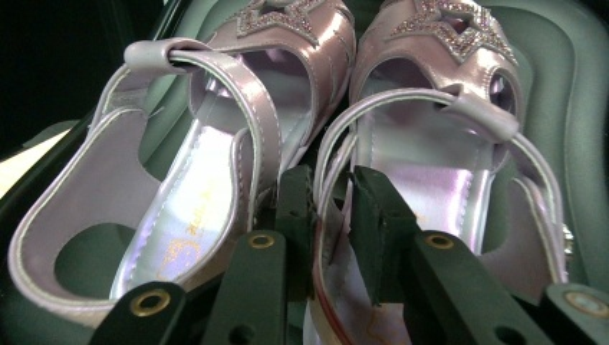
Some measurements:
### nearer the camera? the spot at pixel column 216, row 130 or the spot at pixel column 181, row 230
the spot at pixel column 181, row 230

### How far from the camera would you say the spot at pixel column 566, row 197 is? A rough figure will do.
~0.13 m

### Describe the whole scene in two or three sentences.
A pair of shiny, pale pinkish-lilac sandals with sparkly star decorations on the toes sits on a dark green surface with molded contours. Dark gripper fingers with brass-colored round fittings reach in from the bottom of the view, over the sandals. The upper left of the picture is mostly black.

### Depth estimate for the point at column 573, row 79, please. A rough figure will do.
~0.16 m

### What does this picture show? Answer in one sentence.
It shows a gripper's dark fingers positioned over a pair of shiny pale lilac sandals with glittery stars, resting on a dark green surface.

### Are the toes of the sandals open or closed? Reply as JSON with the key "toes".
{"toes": "open"}

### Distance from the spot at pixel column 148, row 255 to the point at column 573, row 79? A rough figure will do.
~0.21 m

